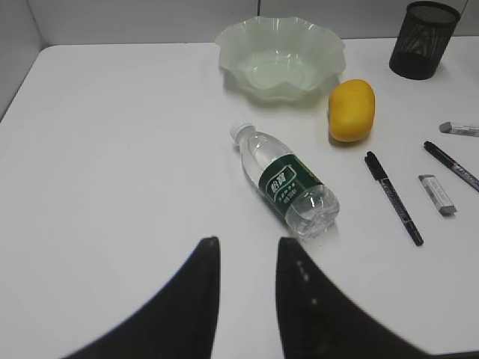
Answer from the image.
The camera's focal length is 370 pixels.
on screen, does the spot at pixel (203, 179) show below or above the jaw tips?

above

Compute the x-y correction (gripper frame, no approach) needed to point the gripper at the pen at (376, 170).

6.7 in to the right; 3.9 in down

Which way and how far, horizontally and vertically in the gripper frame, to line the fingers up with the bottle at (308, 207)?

2.7 in to the right; 4.0 in down

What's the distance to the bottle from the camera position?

15.0 in

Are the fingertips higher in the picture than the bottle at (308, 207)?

no

